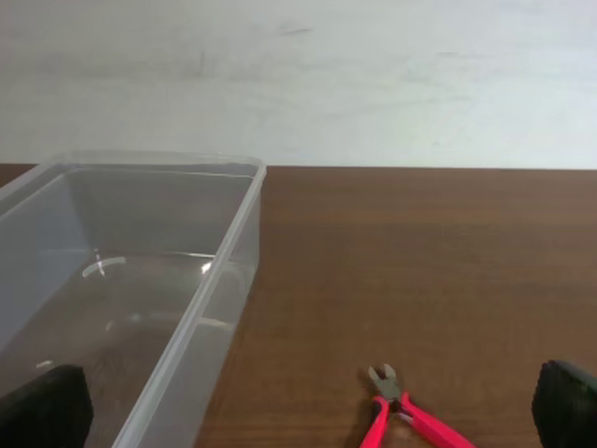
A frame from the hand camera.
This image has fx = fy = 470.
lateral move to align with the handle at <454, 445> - 7.8 cm to the right
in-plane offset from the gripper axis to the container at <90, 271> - 20.4 cm to the left, 15.6 cm down
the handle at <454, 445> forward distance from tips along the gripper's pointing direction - 11.1 cm
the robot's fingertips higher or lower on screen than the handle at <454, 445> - higher
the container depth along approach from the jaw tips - 28.9 cm
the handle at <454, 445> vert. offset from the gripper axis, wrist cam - 15.8 cm down
